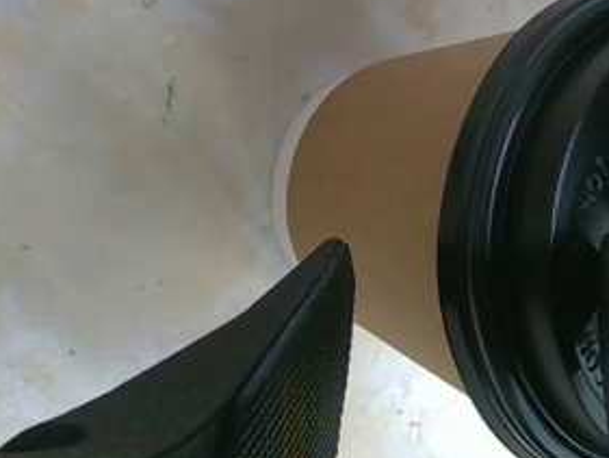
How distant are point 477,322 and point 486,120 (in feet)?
0.103

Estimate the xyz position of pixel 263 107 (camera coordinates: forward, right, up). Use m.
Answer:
(0.224, -0.009, 0.029)

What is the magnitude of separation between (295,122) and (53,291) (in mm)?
66

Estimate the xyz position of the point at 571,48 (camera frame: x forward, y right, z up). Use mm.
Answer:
(146, 43, 29)

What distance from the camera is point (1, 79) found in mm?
196

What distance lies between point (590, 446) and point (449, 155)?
0.053 metres

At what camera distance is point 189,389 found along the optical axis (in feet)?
0.299

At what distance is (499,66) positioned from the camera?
0.149 metres

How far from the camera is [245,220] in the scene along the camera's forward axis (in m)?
0.226

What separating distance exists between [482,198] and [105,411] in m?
0.074

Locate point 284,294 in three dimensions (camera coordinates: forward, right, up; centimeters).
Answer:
(12.2, -0.2, -0.8)

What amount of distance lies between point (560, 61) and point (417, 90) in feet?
0.119

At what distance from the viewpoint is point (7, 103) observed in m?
0.198

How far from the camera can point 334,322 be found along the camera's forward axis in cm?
12.7

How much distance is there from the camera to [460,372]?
15.1 cm

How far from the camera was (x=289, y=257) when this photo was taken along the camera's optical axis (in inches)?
9.19

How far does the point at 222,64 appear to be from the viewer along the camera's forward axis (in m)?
0.218
